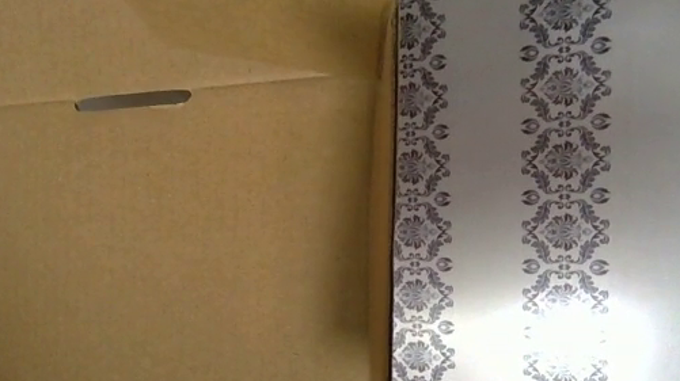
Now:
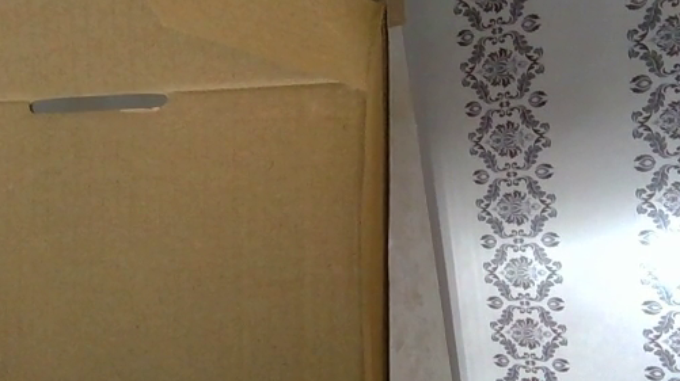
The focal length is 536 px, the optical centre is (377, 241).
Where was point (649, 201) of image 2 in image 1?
[533, 300]
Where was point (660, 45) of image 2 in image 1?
[547, 167]
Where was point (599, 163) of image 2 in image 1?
[492, 262]
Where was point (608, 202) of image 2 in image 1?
[498, 298]
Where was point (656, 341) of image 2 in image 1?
out of view
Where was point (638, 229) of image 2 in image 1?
[523, 325]
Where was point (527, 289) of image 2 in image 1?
[422, 372]
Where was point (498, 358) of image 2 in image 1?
out of view
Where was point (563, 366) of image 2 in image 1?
out of view
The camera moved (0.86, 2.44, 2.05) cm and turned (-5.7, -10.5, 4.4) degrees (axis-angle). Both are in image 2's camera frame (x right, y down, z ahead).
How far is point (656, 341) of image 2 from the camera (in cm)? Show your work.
Same point in image 1: out of view, so can't triangulate
Depth ≈ 44.0 cm
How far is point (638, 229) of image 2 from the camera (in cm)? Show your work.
Same point in image 1: (523, 325)
Lens distortion: small
Corrected for the turn = (523, 325) rotated by (5.7, 10.5, -4.4) degrees = (638, 259)
Disparity in y = 259 − 229 = 30 px
Pixels from centre = 259 − 241 = 18 px
Depth = (focal length × move down − pixels from centre × move ahead) / disparity = (536 × 2.44 − 18 × 2.05) / 30 = (1307.84 − 36.9) / 30 = 1270.94 / 30 = 42.4 cm
